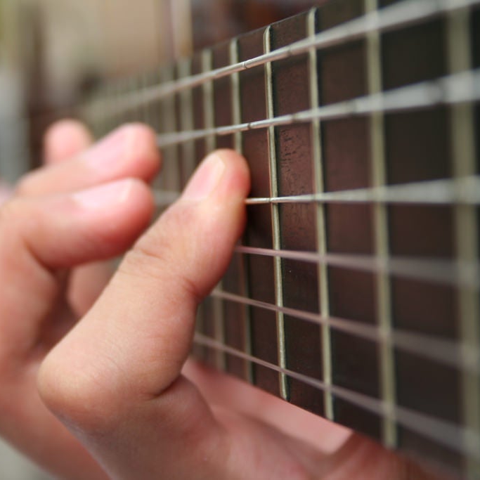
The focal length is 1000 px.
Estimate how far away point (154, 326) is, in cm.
14.2
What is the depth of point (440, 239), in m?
0.110
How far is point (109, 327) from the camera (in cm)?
14.3
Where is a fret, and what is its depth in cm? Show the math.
Location: (320, 227)
Edge pixels: (312, 10), (329, 419)
Size in the image = sqrt((329 - 312)^2 + (419 - 10)^2) = 409 px
Real size: about 5.1 cm
Distance = focal length * real size / size in the image = 1000 * 5.1 / 409 = 12.5 cm
